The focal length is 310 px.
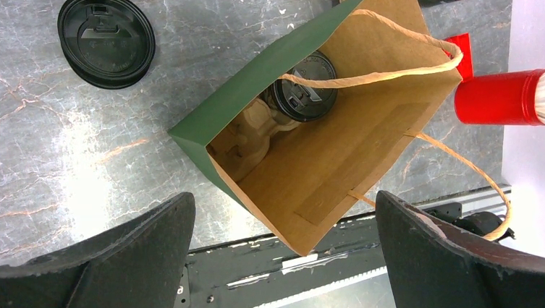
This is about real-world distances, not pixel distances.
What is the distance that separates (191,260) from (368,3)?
0.406 meters

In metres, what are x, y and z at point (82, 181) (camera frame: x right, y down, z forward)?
(-0.238, 0.035, 0.404)

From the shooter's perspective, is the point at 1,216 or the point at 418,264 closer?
the point at 418,264

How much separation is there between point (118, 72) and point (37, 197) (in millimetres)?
183

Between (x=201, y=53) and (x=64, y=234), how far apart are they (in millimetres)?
295

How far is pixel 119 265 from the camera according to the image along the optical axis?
0.084m

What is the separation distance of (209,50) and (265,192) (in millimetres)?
228

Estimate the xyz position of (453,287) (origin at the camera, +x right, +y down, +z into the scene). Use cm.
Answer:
(4.6, 3.4, 7.7)

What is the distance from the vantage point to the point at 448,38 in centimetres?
62.7

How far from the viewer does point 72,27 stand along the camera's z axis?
0.332 metres

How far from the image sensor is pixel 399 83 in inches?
12.75

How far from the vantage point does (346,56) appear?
35.9cm

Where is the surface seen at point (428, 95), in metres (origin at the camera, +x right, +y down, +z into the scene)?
(0.143, -0.053, 0.280)

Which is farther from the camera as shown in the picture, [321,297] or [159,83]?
[321,297]

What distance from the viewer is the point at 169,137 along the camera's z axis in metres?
0.439

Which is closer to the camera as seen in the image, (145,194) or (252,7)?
(145,194)

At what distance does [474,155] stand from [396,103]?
0.536 meters

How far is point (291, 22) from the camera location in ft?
1.615

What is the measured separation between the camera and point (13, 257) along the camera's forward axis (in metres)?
0.384

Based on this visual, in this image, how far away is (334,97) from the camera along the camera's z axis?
1.284ft

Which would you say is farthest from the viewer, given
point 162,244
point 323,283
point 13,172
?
point 323,283

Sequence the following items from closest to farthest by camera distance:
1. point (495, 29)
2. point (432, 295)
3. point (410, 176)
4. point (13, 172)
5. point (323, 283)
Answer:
point (432, 295) → point (13, 172) → point (323, 283) → point (410, 176) → point (495, 29)

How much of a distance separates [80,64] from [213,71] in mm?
168
